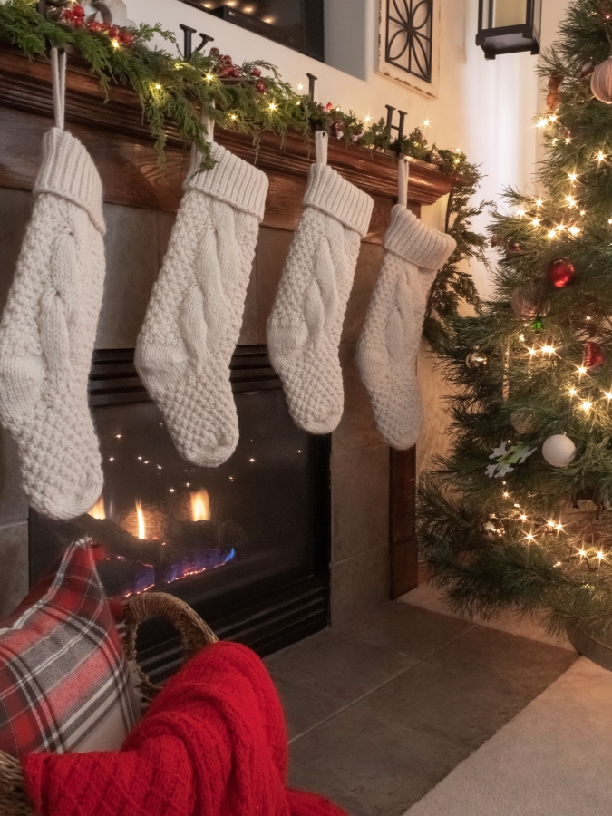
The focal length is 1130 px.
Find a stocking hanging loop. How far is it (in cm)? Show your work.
Pixel: (59, 84)
Opposite edges: (56, 48), (60, 130)
Apparent size = √((60 − 56)² + (130 − 48)²) = 82 px
Real size ≈ 10.8 cm
Depth = focal length × real size ÷ apparent size = 1130 × 10.8 ÷ 82 = 148.8 cm
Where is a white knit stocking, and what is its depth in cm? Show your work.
Pixel: (204, 307)
Opposite edges: (185, 457), (209, 128)
Apparent size = √((209 − 185)² + (457 − 128)²) = 330 px
Real size ≈ 48.3 cm
Depth = focal length × real size ÷ apparent size = 1130 × 48.3 ÷ 330 = 165.4 cm
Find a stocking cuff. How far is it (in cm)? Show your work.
Pixel: (71, 174)
Opposite edges: (45, 133), (105, 231)
Apparent size = √((105 − 45)² + (231 − 133)²) = 115 px
Real size ≈ 15.1 cm
Depth = focal length × real size ÷ apparent size = 1130 × 15.1 ÷ 115 = 148.4 cm
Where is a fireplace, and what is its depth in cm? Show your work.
Pixel: (206, 514)
Opposite edges: (92, 403), (325, 623)
Apparent size = √((325 − 92)² + (623 − 403)²) = 320 px
Real size ≈ 56.2 cm
Depth = focal length × real size ÷ apparent size = 1130 × 56.2 ÷ 320 = 198.5 cm
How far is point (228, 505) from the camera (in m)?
2.004
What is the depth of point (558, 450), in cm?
173.6
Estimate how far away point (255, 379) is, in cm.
197.8
